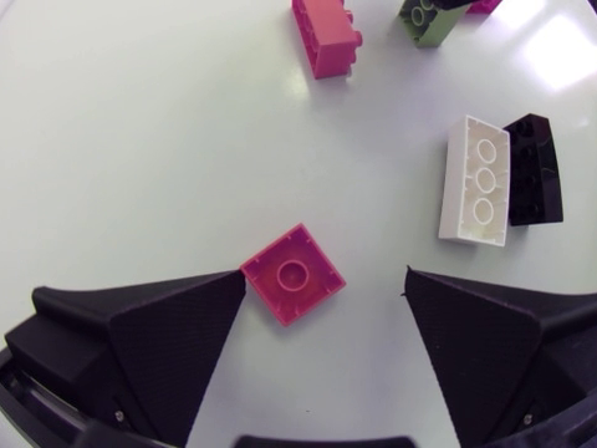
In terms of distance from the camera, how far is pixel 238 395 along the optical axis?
13.2 cm

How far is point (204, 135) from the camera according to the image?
13.7 centimetres

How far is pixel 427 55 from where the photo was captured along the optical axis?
142mm

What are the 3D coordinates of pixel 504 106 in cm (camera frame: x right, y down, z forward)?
(13.8, -7.8, 14.1)

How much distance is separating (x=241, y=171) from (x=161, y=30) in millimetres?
121

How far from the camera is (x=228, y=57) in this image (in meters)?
0.140

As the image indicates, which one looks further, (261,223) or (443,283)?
(261,223)

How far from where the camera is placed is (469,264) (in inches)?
5.36

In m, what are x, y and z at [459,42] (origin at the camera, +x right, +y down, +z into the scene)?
(0.110, -0.125, 0.143)

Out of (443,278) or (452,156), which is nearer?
(443,278)

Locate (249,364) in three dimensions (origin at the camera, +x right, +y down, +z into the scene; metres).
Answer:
(-0.026, 0.072, 0.133)

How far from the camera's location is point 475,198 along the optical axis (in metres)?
0.118

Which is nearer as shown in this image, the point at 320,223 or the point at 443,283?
the point at 443,283

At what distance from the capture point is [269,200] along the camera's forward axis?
13.6 cm

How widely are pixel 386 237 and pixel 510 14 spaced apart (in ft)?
0.804

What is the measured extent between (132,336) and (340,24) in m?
0.145

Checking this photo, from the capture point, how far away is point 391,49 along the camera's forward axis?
0.141 m

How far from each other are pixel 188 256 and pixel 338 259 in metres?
0.075

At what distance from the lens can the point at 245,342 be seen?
0.437ft

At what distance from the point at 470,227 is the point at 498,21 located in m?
0.192

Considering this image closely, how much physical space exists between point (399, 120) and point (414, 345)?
0.123 meters
